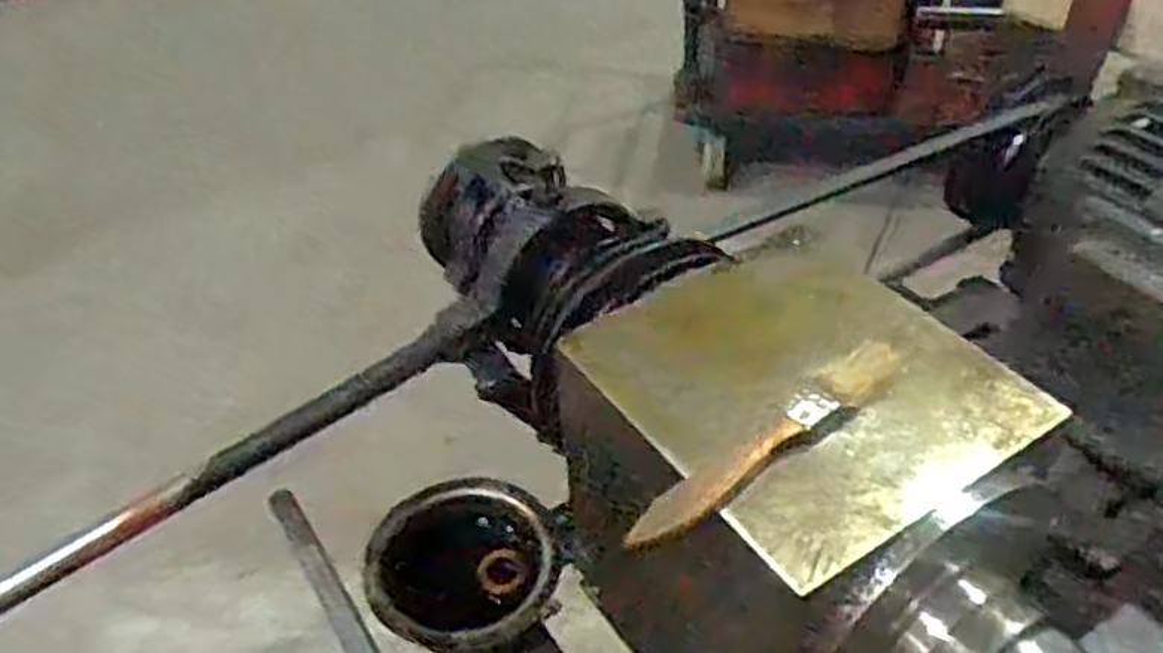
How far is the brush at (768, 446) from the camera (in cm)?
39.1
